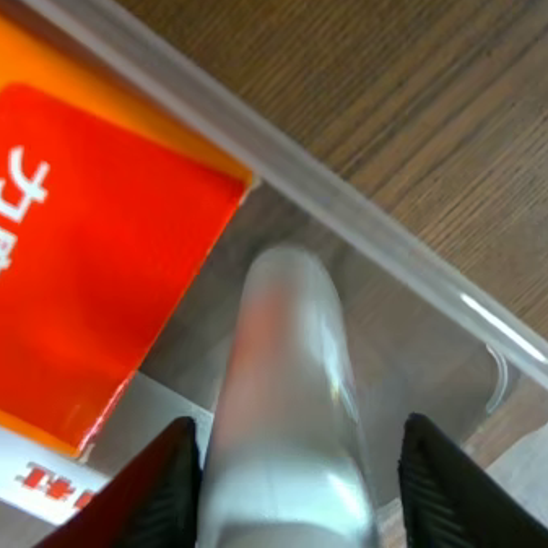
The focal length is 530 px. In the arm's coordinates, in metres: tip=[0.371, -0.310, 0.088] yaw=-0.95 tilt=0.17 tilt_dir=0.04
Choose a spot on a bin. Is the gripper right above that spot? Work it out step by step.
Bin: pixel (454, 363)
Spot straight below the gripper: (279, 271)
Gap right in the image: about 0.067 m
Gap up in the image: about -0.039 m
Image right, in the arm's axes = (cos(yaw), sin(yaw)) = (cos(-0.95), sin(-0.95)) = (0.582, -0.813)
Image up, in the arm's axes = (-sin(yaw), cos(yaw)) = (0.813, 0.582)
Move = gap right * image right + gap up * image up = 0.067 * (0.582, -0.813) + (-0.039) * (0.813, 0.582) = (0.007, -0.077) m
Target = tip + move = (0.371, -0.310) + (0.007, -0.077) = (0.378, -0.387) m
Distance to move = sqrt(0.007^2 + (-0.077)^2) = 0.077 m
Lined up (within 0.02 m)? 0.077 >= 0.02, so no
